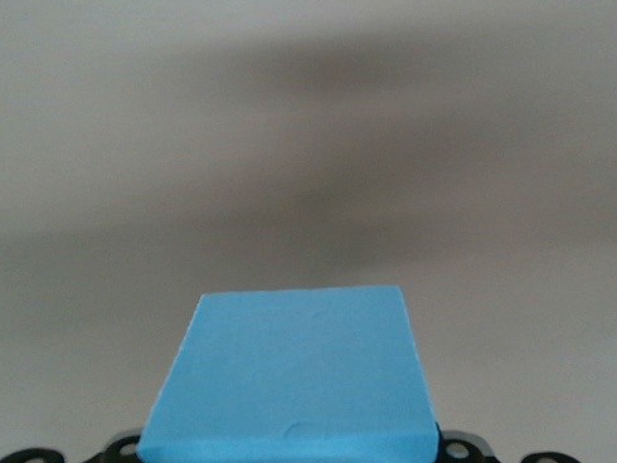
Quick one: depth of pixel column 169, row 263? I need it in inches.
12.4

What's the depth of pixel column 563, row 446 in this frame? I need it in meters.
0.425

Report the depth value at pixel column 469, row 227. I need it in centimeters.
31.1

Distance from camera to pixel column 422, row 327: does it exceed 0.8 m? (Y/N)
N

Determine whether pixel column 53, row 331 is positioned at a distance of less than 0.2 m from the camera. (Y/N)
N

